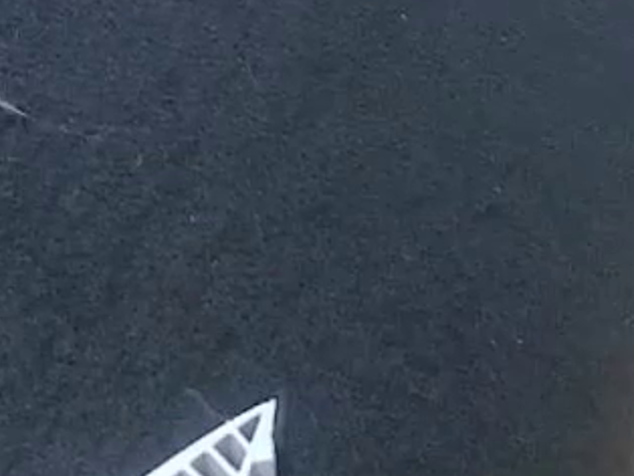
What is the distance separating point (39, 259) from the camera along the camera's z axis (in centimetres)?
22.3

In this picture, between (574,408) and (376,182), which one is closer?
(574,408)

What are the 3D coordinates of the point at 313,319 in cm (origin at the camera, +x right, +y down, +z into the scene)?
(-0.1, 2.0, 22.8)

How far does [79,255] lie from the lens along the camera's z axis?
22.6 centimetres

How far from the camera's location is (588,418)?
0.224 metres

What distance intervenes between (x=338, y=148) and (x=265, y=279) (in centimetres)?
5.2

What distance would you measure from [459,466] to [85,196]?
114mm

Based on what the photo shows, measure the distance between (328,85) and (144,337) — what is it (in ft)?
0.342

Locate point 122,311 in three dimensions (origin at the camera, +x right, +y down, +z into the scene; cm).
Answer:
(-4.6, 1.7, 21.9)

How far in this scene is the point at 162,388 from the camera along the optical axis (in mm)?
209

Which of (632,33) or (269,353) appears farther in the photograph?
(632,33)

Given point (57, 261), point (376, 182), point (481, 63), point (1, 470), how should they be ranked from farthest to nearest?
point (481, 63) → point (376, 182) → point (57, 261) → point (1, 470)

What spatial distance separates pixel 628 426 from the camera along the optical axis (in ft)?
0.737

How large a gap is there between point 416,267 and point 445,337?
0.074 ft

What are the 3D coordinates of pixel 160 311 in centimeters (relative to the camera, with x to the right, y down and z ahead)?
(-3.7, 1.8, 22.1)

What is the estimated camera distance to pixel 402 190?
26.0cm

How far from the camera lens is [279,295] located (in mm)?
230

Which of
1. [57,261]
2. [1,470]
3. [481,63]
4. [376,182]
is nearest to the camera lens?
[1,470]

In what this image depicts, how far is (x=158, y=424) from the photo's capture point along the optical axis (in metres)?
0.203

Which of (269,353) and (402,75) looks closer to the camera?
(269,353)

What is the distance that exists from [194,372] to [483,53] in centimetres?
15.5

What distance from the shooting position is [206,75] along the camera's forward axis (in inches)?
10.73

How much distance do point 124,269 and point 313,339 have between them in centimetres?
4.9
